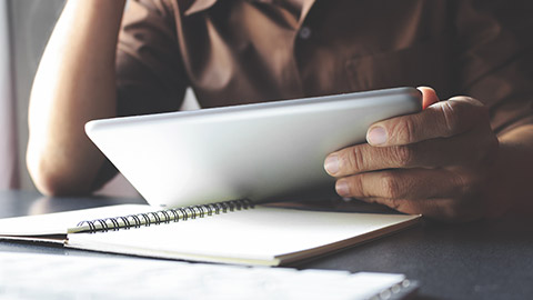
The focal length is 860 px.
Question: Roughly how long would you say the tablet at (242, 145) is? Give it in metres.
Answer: 0.226

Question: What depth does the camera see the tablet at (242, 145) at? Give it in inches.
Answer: 24.5

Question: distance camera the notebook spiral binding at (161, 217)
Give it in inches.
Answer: 24.0

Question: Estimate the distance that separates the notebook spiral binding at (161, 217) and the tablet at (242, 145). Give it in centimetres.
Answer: 7.8

